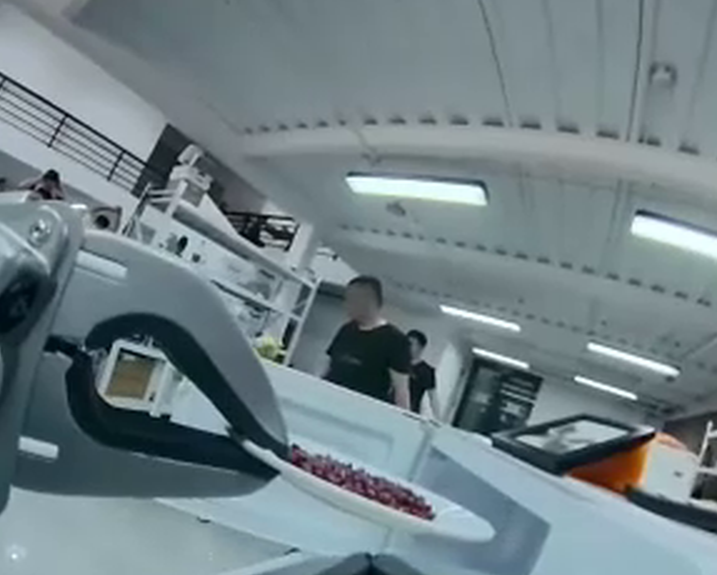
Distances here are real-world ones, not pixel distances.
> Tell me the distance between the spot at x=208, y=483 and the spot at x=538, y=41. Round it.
222 cm
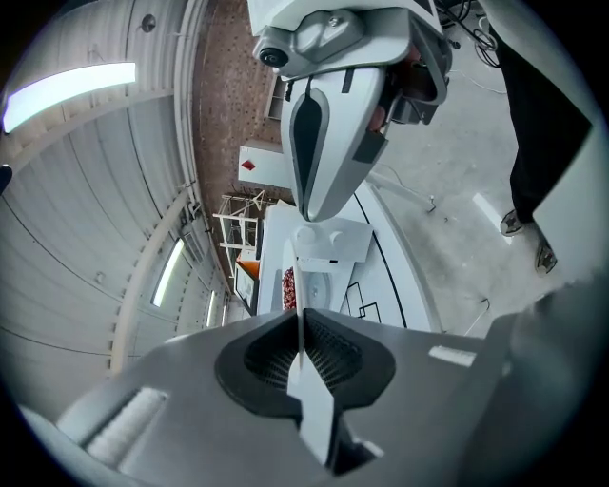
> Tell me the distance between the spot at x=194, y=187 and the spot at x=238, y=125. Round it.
140 cm
